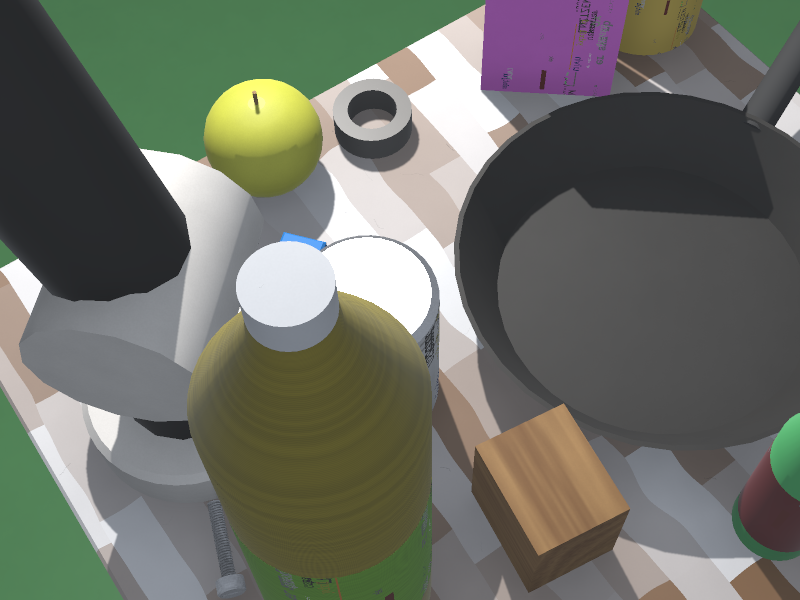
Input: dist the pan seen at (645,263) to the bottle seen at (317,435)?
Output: About 15.0 inches.
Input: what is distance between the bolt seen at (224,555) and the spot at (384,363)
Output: About 10.6 inches.
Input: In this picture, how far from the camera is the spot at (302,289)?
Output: About 13.7 inches.
